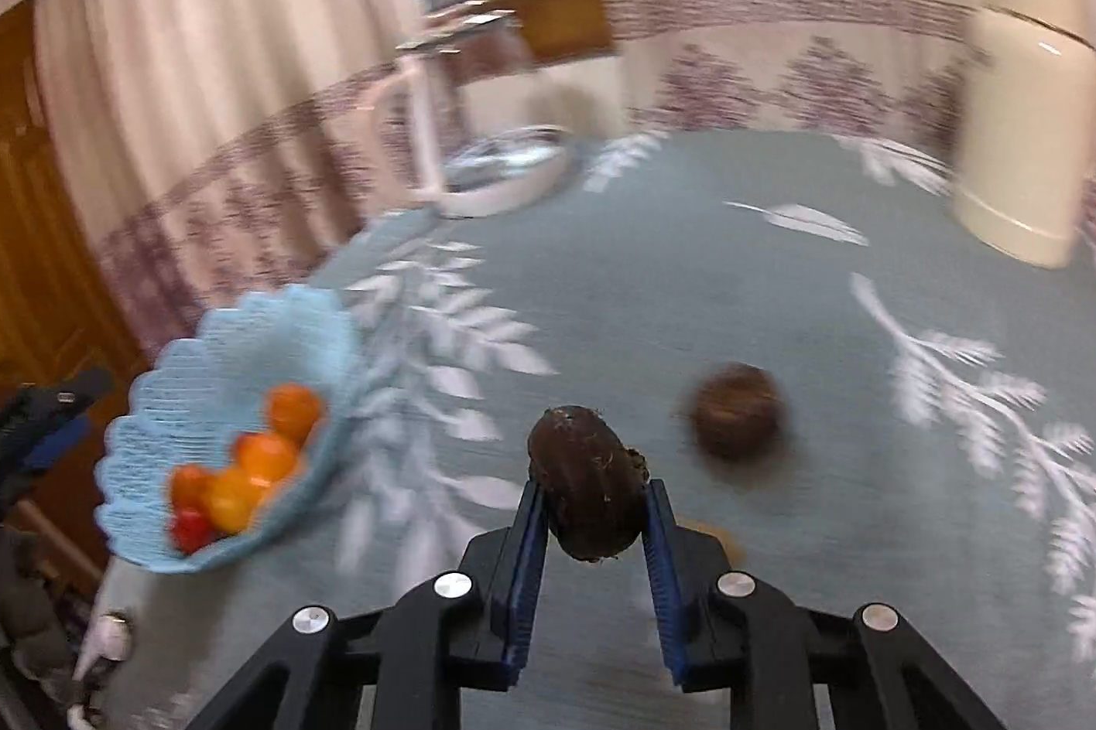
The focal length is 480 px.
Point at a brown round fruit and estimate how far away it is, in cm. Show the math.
Pixel: (591, 479)
Endpoints: (547, 496), (641, 459)
Size in pixels = sqrt((641 - 547)^2 + (496 - 459)^2) = 101 px
Real size: about 2.5 cm
Depth = focal length * real size / size in pixels = 480 * 2.5 / 101 = 11.9 cm
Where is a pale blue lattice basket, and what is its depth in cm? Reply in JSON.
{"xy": [204, 388], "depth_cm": 27.2}
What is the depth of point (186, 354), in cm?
26.4
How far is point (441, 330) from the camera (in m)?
0.306
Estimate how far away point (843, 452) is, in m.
0.183
